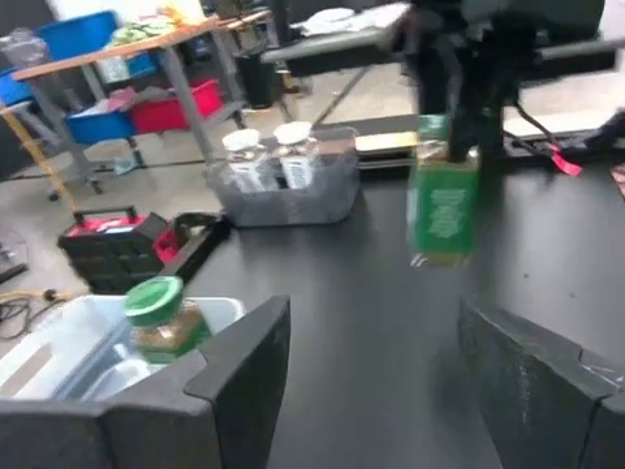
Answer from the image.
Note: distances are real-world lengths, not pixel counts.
pixel <104, 353> to pixel <163, 312> straight line ... 0.16 metres
d(pixel <176, 160>, pixel <227, 52>) ... 1.02 metres
nearer the camera, pixel <176, 160> or pixel <163, 312> ... pixel <163, 312>
